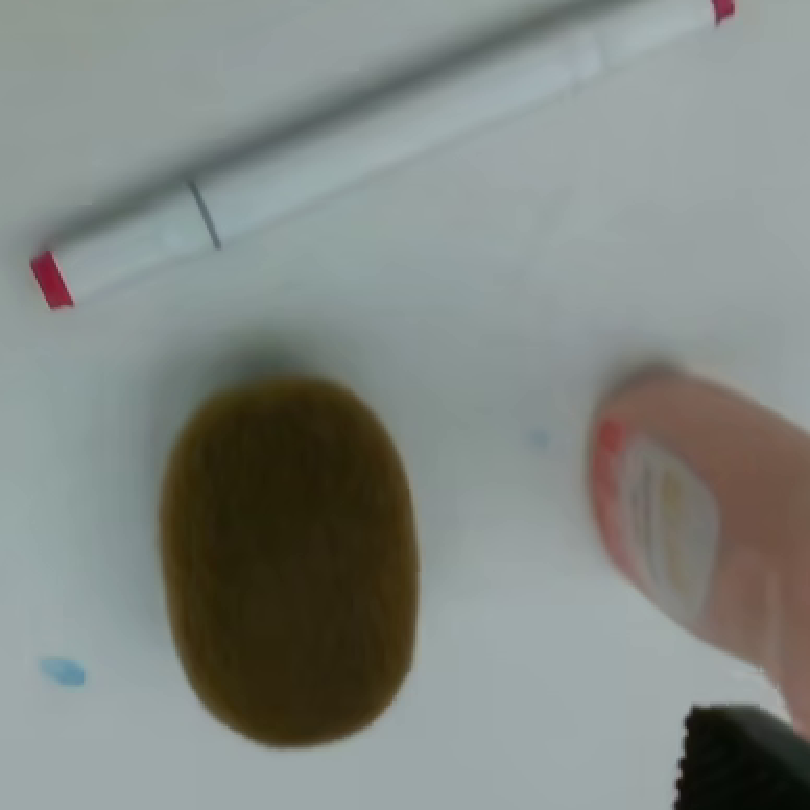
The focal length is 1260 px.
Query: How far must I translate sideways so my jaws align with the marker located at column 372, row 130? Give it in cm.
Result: Right by 2.5 cm.
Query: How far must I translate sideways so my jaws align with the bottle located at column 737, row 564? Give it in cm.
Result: Right by 8.8 cm.
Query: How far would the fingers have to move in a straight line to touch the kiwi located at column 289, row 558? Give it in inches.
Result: 4.9 in.
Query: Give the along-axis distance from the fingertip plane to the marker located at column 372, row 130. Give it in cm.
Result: 15.8 cm.
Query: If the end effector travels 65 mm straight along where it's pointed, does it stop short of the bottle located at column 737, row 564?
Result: Yes.
